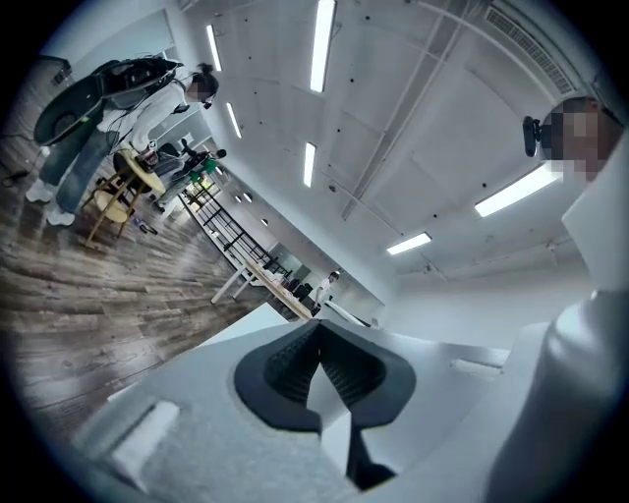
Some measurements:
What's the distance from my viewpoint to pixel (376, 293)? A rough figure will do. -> Along the camera's viewing axis, pixel (376, 293) is 3.9 m out.
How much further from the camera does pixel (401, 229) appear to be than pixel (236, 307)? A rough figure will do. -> Depth-wise, pixel (401, 229) exceeds pixel (236, 307) by 1.1 m.
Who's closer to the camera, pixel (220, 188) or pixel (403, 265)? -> In this photo, of pixel (220, 188) and pixel (403, 265), the one closer to the camera is pixel (403, 265).
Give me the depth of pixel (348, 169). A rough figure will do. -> The depth of pixel (348, 169) is 3.0 m.
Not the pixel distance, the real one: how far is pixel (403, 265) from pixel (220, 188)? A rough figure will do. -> As the crow flies, pixel (403, 265) to pixel (220, 188) is 6.9 m.
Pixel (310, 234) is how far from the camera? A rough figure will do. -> The distance from the camera to pixel (310, 234) is 4.2 m.
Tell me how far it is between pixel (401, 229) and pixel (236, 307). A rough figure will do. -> The distance separating pixel (401, 229) and pixel (236, 307) is roughly 3.5 m.
